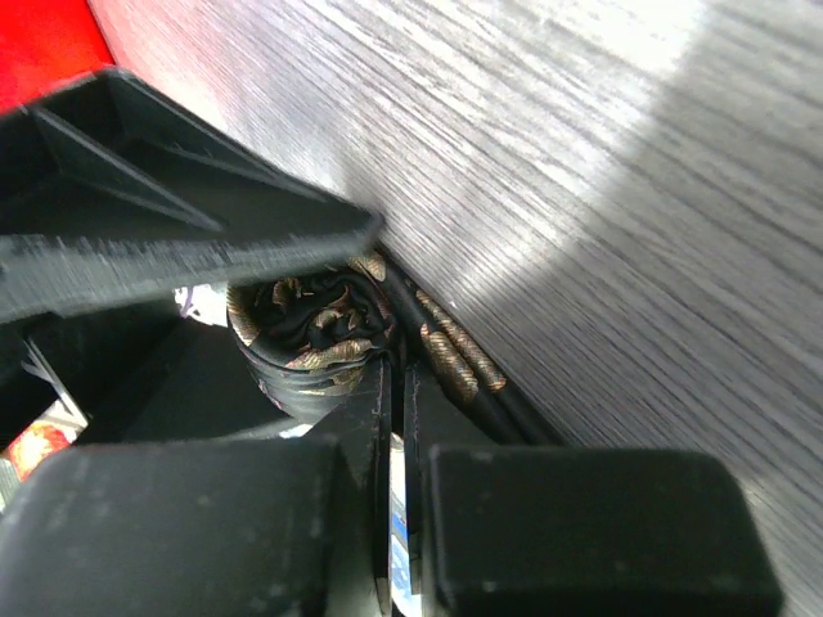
Work out how far left or right the fabric near (310, 330) is from the claw. Roughly is fine. Tell me briefly. -> Estimate: 1 inch to the left.
